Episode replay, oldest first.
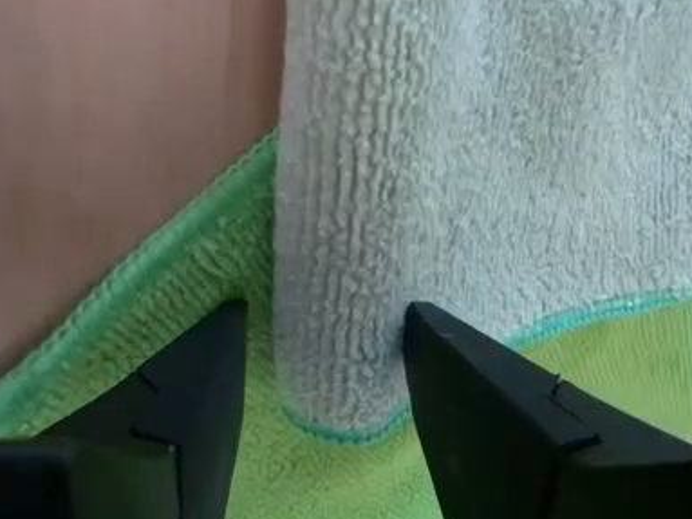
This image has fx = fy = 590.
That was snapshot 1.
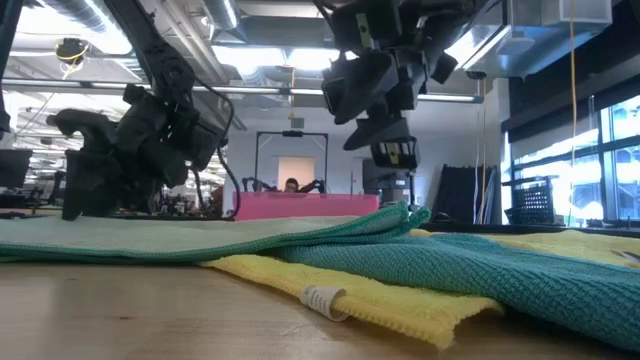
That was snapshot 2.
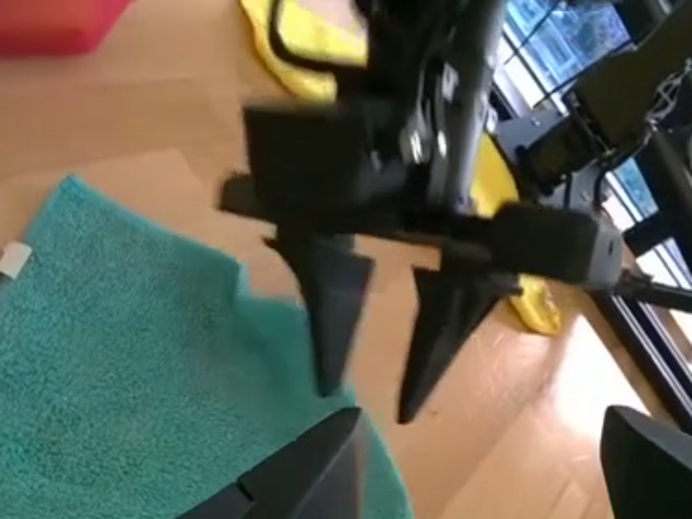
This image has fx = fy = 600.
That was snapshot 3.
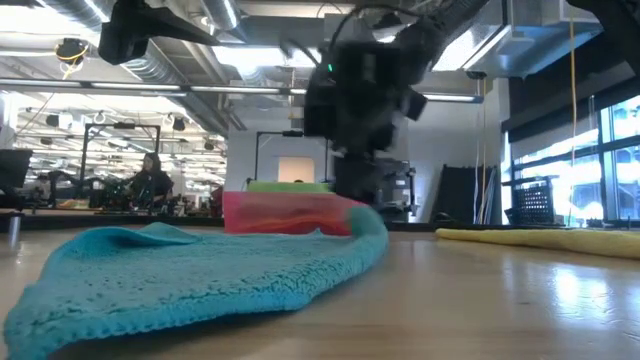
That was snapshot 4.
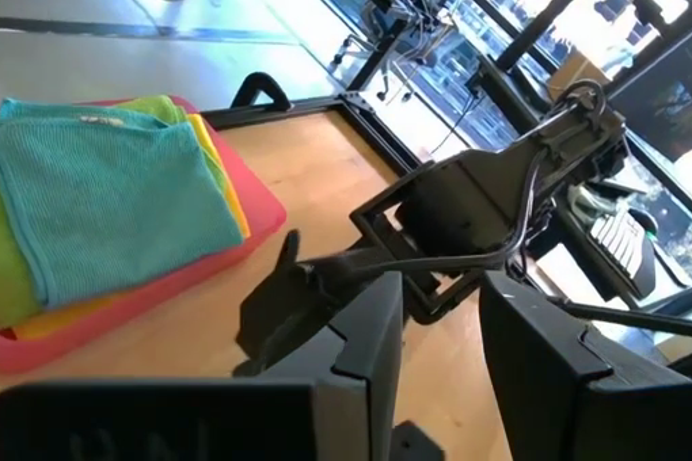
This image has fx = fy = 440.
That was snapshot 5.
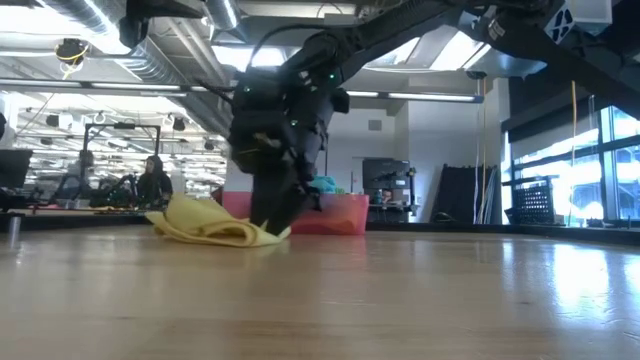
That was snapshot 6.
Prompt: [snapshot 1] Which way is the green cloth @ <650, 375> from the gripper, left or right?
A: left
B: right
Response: B

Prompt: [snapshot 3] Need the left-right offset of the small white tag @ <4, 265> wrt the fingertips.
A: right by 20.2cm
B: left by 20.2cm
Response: B

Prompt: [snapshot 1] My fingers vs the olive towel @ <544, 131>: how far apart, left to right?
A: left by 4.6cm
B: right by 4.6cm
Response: B

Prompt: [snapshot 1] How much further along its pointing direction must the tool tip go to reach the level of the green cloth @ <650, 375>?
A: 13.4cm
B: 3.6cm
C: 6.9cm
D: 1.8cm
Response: C

